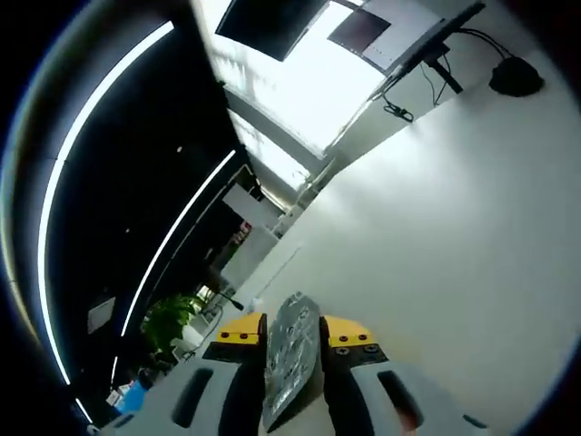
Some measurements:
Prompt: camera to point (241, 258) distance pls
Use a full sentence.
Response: From the viewpoint of this photo, point (241, 258) is 45.6 inches away.

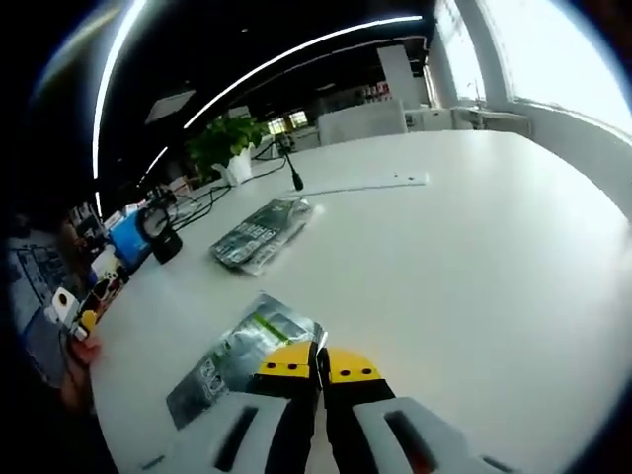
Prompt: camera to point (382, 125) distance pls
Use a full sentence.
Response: From the viewpoint of this photo, point (382, 125) is 32.4 inches away.

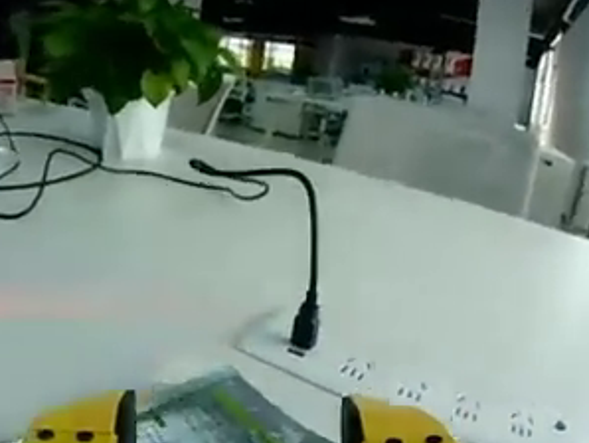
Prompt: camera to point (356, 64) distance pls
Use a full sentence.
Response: From the viewpoint of this photo, point (356, 64) is 205.9 inches away.

